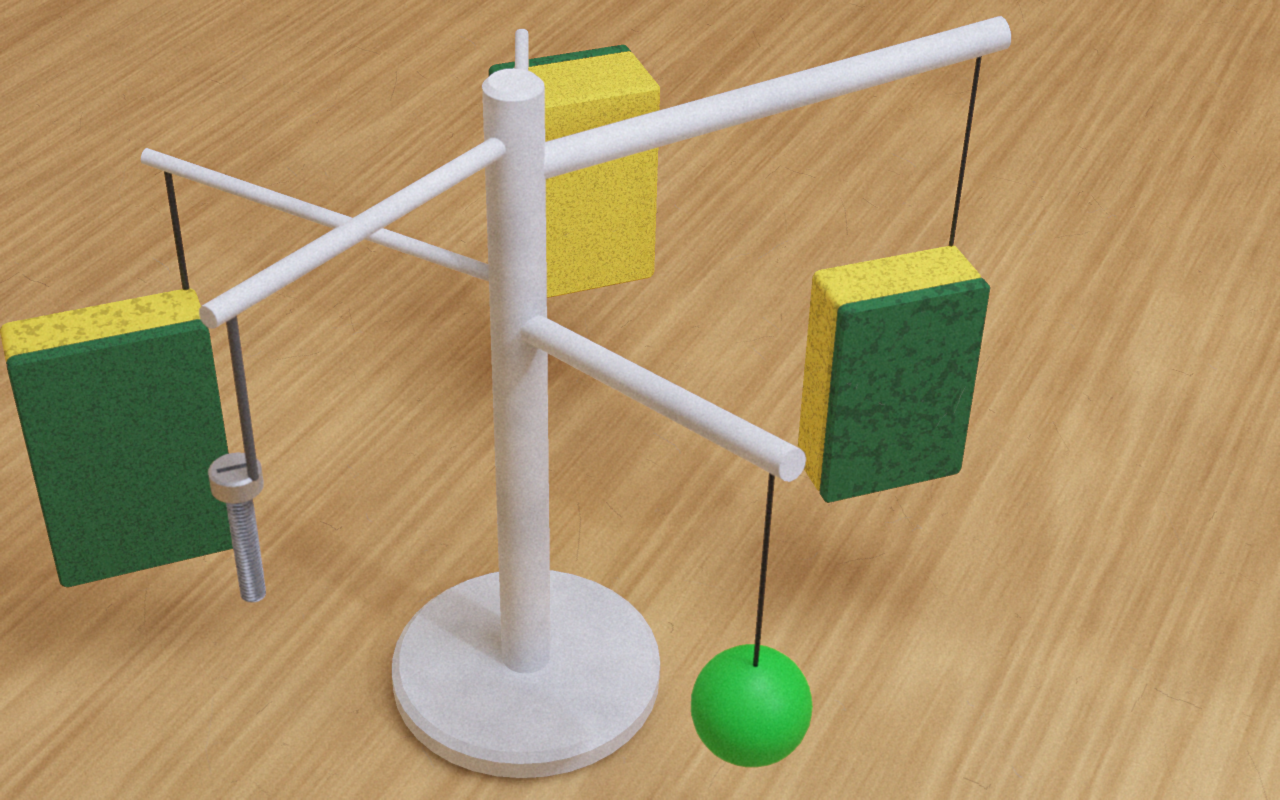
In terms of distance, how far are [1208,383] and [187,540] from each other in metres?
0.500

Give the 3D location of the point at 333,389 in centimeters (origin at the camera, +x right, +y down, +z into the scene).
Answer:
(-14.7, -0.5, 88.3)

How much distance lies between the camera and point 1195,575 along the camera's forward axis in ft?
2.602

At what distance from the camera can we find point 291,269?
0.507 metres

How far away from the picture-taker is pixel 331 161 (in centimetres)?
105.2

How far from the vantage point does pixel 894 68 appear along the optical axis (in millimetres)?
614

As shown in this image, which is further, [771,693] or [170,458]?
[170,458]

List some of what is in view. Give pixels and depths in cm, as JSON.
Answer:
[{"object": "bolt", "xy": [242, 520], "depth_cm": 54.2}]

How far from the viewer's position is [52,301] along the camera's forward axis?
0.936m

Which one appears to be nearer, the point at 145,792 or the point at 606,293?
the point at 145,792

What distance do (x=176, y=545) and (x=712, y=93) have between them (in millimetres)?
541

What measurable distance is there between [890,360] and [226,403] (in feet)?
1.166

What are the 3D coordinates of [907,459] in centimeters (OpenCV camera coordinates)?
(10.2, 2.3, 69.8)

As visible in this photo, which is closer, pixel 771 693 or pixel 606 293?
pixel 771 693

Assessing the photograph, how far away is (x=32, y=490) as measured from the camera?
2.692 feet

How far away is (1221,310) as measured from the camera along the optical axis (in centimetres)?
95.3

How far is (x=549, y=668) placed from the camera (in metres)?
0.722

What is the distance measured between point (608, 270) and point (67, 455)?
25.9 cm
